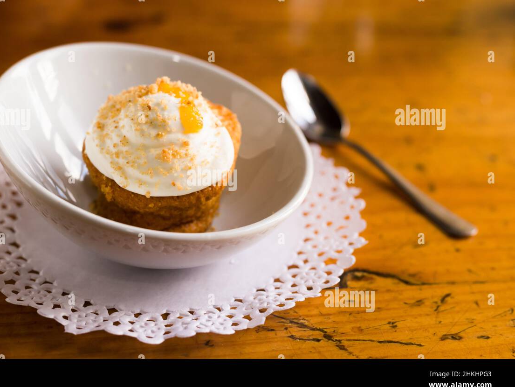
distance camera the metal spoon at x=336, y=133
473 millimeters

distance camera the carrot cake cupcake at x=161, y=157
349 millimeters

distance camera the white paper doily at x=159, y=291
350 millimeters

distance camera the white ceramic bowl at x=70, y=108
414 millimeters

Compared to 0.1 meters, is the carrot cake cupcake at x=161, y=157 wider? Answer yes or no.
No

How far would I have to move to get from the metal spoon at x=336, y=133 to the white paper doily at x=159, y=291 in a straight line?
168 millimeters

